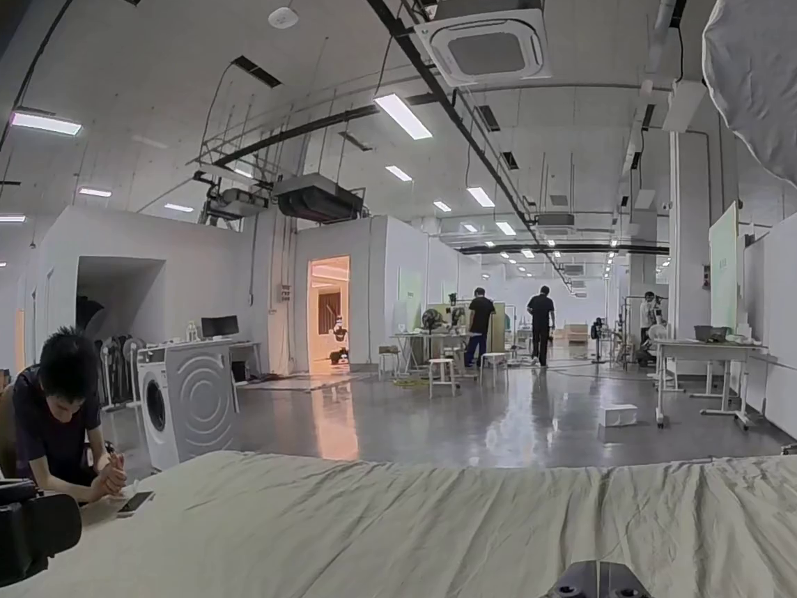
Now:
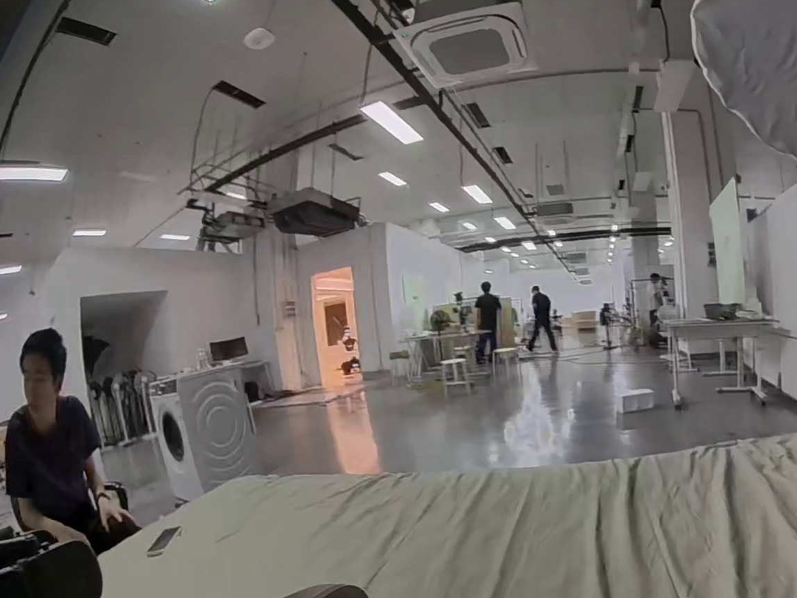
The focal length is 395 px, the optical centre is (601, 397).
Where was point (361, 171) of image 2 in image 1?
[369, 162]
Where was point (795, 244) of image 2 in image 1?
[789, 271]
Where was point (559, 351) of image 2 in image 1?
[549, 361]
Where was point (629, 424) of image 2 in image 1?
[611, 438]
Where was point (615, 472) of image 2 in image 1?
[587, 479]
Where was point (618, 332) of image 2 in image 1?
[608, 347]
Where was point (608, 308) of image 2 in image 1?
[600, 322]
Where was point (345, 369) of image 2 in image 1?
[333, 358]
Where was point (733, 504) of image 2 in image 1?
[701, 517]
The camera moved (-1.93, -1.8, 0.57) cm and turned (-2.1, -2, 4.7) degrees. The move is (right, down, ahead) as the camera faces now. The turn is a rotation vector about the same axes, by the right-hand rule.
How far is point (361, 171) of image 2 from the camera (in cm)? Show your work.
In image 1: (369, 162)
Lens distortion: too large to triangulate
Depth ≈ 583.4 cm
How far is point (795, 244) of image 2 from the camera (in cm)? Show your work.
In image 1: (789, 271)
Lens distortion: too large to triangulate
Depth ≈ 271.4 cm
